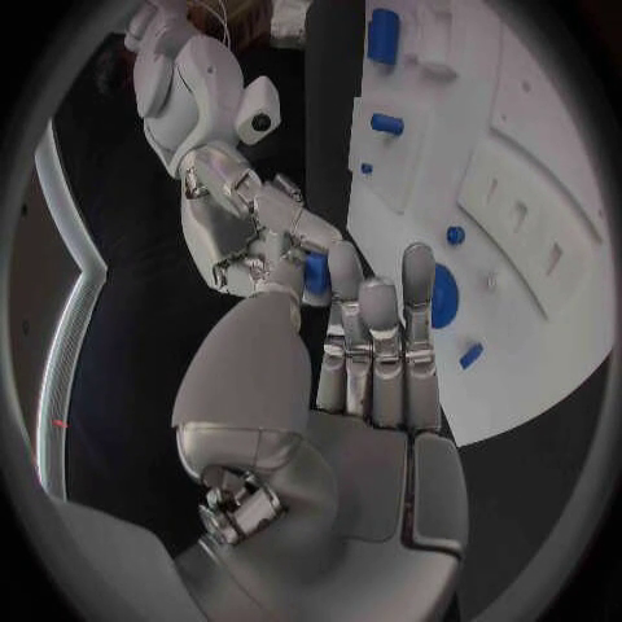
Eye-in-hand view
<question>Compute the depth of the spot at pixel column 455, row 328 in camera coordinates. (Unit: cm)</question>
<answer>15.6</answer>
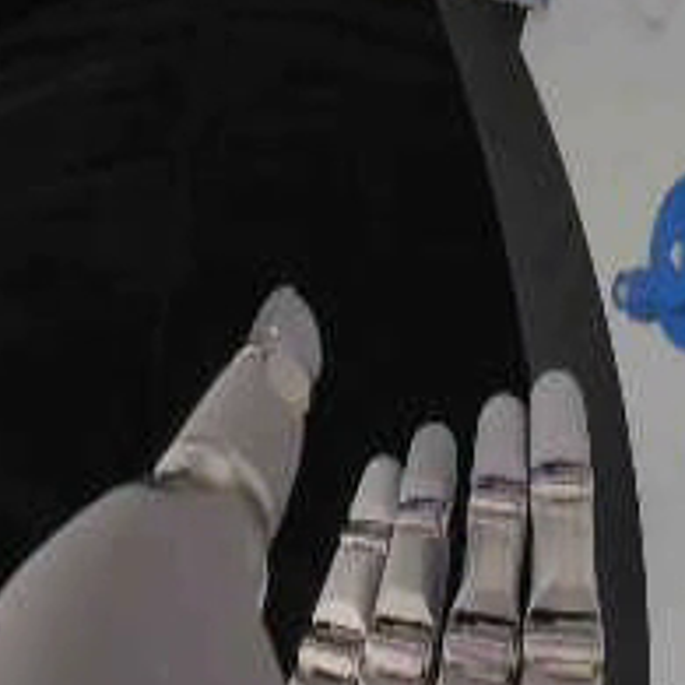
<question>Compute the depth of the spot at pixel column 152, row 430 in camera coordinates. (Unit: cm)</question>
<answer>60.9</answer>
